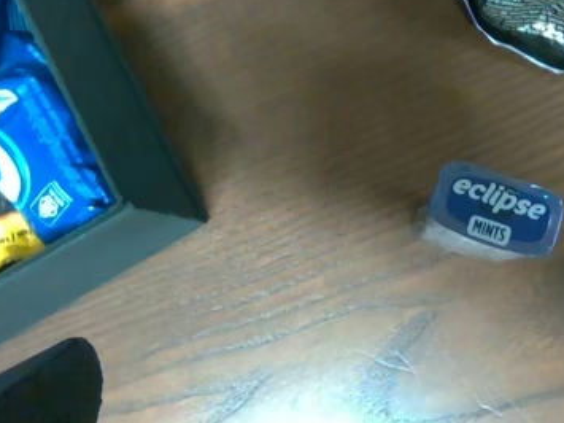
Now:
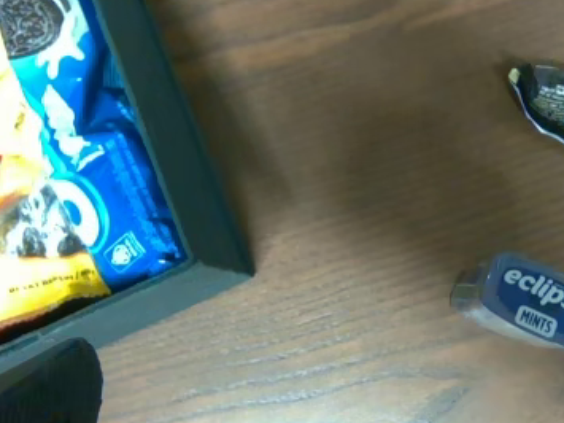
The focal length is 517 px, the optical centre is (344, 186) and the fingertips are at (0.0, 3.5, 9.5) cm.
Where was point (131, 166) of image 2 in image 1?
[47, 111]
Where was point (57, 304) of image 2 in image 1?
out of view
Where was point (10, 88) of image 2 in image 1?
out of view
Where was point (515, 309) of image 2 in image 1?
[466, 220]
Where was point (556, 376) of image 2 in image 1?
[524, 291]
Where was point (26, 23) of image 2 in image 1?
out of view
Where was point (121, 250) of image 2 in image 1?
[47, 201]
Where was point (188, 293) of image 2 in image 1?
[132, 243]
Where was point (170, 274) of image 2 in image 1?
[100, 220]
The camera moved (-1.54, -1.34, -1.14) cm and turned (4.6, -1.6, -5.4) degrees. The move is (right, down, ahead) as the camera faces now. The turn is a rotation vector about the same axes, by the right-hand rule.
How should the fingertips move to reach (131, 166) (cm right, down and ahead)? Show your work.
Same point in image 1: (47, 111)
Lens distortion: small
With the camera's turn undone = (47, 111) rotated by (-4.6, 1.6, 5.4) degrees = (75, 128)
Disparity in x = 75 - 131 = -56 px
Pixels from centre = 75 - 344 = -269 px
Depth = (focal length * move right - pixels from centre * move ahead) / disparity = (517 * (-1.54) - (-269) * (-1.14)) / (-56) = (-796.18 - 306.66) / (-56) = -1102.84 / (-56) = 19.7 cm
Right of the camera = (x - centre x) * depth / focal length = (131 - 344) * 19.7 / 517 = -8.1 cm
Down from the camera = (y - centre y) * depth / focal length = (166 - 186) * 19.7 / 517 = -0.8 cm
Offset = (right, down, depth) - fingertips = (-8.1, -0.8, 19.7) - (0.0, 3.5, 9.5) = (-8.1, -4.3, 10.2) cm
Between the fingers? no
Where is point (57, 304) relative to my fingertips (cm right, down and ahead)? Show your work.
Same point in image 1: out of view, so can't triangulate
Estimated depth ≈ 21.6 cm
Right of the camera = (x - centre x) * depth / focal length = (57 - 344) * 21.6 / 517 = -12.0 cm
Down from the camera = (y - centre y) * depth / focal length = (304 - 186) * 21.6 / 517 = 4.9 cm
Offset = (right, down, depth) - fingertips = (-12.0, 4.9, 21.6) - (0.0, 3.5, 9.5) = (-12.0, 1.4, 12.1) cm
Between the fingers? no
